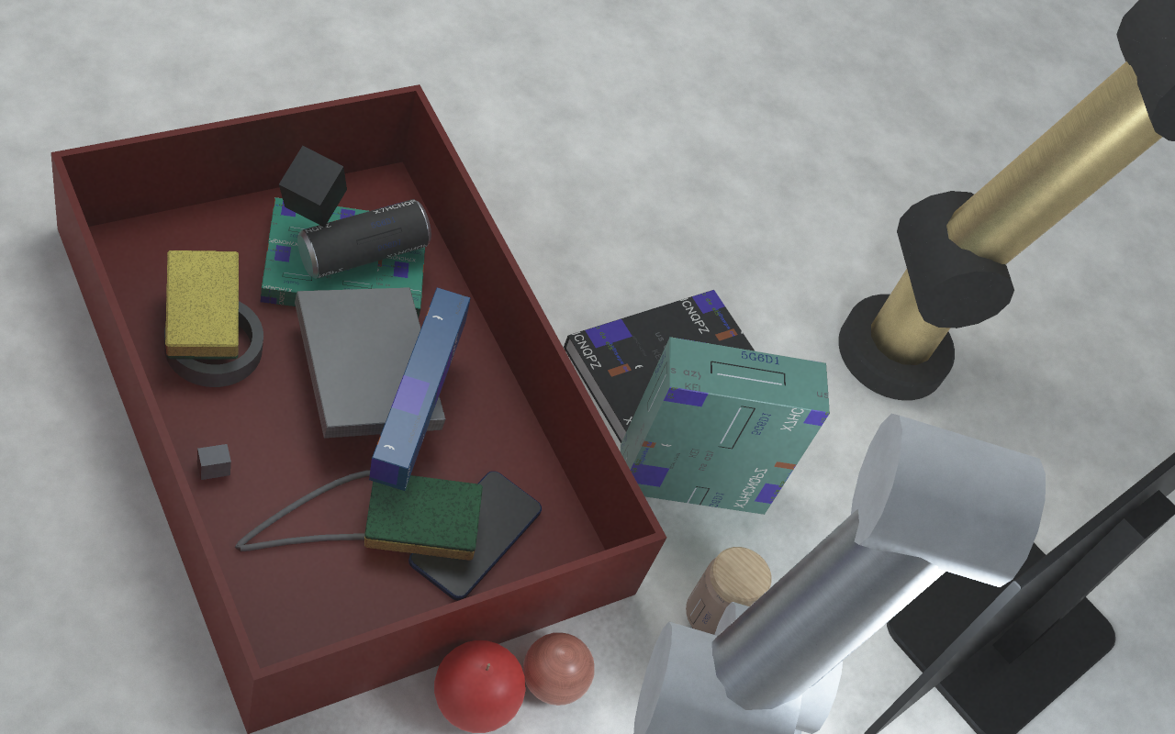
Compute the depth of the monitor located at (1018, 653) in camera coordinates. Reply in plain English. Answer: It's roughly 1.54 m from the lens.
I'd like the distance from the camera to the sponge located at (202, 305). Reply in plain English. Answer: That's 1.52 m.
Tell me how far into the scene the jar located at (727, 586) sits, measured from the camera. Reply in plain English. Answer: It's 1.44 m away.
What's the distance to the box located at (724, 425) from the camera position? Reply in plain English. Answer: Roughly 1.47 m.
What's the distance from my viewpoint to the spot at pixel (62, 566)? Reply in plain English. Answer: 1.40 m.
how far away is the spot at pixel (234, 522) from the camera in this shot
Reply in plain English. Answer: 1.46 m.
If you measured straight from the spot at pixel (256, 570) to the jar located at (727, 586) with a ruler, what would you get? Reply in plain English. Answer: It's about 0.45 m.
